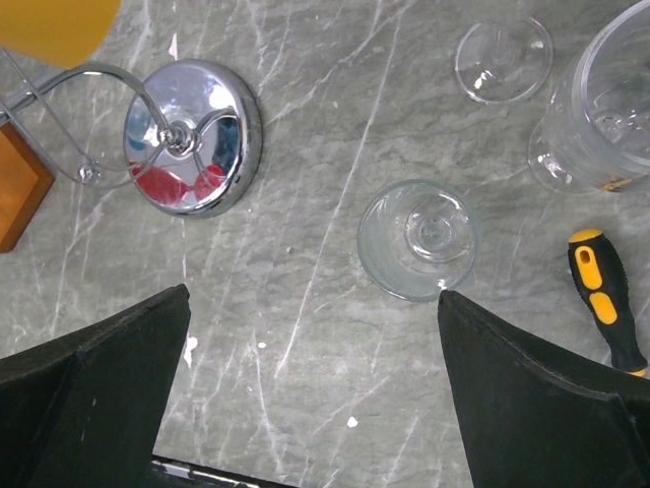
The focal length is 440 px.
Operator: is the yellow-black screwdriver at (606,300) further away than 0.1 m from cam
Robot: yes
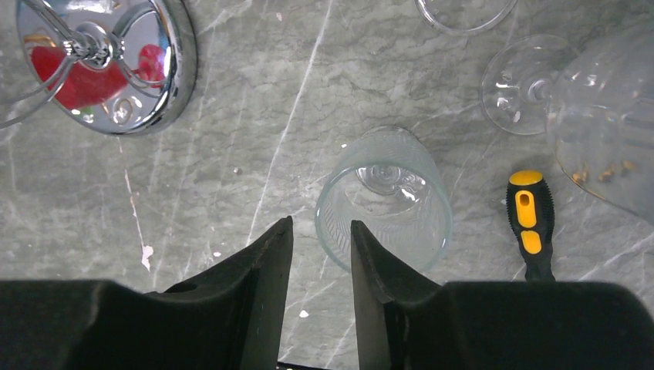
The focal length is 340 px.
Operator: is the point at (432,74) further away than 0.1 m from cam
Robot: yes
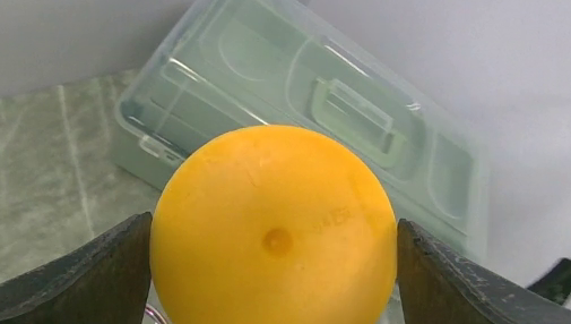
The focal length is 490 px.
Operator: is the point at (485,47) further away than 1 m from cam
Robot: no
